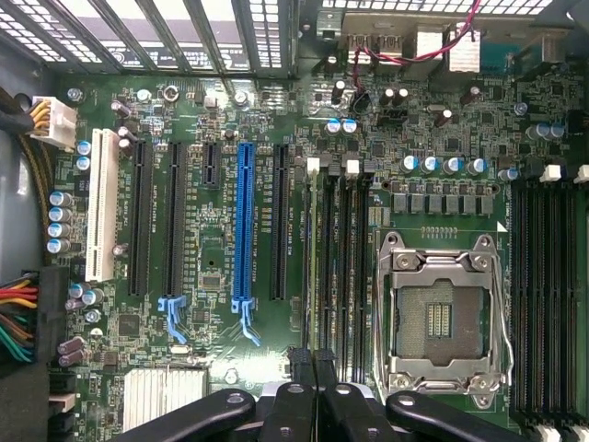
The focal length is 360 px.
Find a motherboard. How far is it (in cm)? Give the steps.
Location: (369, 226)
Endpoints: (53, 258), (581, 248)
Apparent span = √((581 − 53)² + (258 − 248)²) = 528 px
Physical span ≈ 31.6 cm
Depth = focal length × physical span / apparent span = 360 × 31.6 / 528 = 21.5 cm
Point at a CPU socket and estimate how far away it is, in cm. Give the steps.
Location: (440, 336)
Endpoints: (440, 392), (446, 250)
Apparent span = √((446 − 440)² + (392 − 250)²) = 142 px
Physical span ≈ 8.3 cm
Depth = focal length × physical span / apparent span = 360 × 8.3 / 142 = 21.0 cm
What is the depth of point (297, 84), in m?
0.220
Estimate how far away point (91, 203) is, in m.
0.200
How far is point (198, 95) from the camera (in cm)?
21.8
